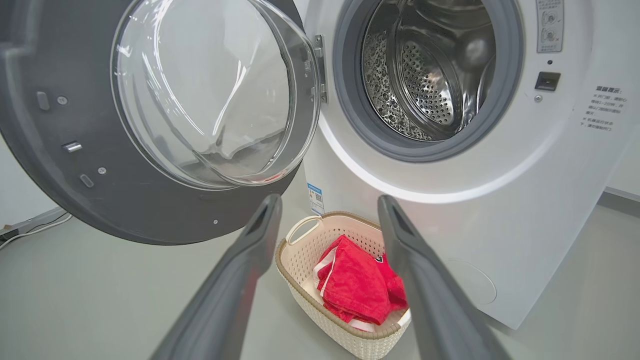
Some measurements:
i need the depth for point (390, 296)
Roughly 0.458 m.
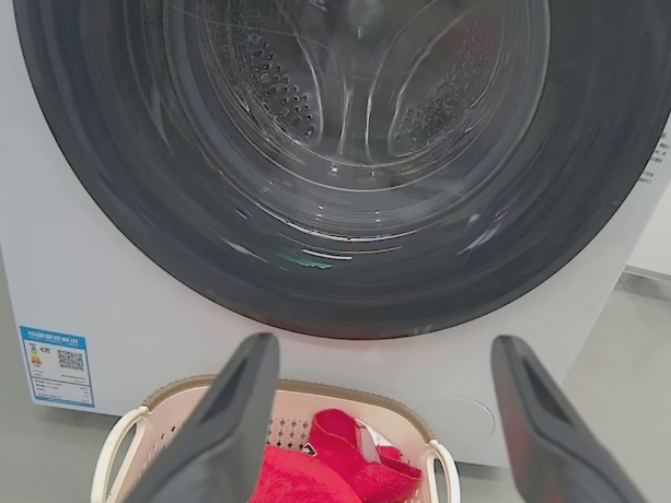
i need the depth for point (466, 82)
Roughly 0.382 m.
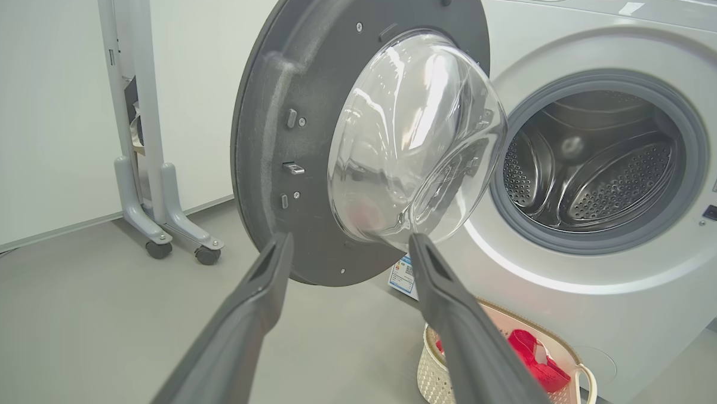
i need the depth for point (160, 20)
Roughly 0.569 m.
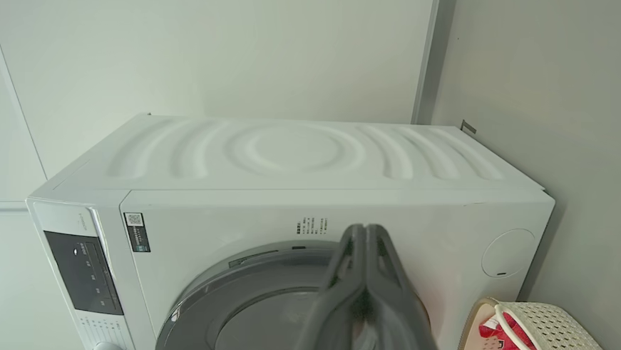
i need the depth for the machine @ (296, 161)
Roughly 0.531 m.
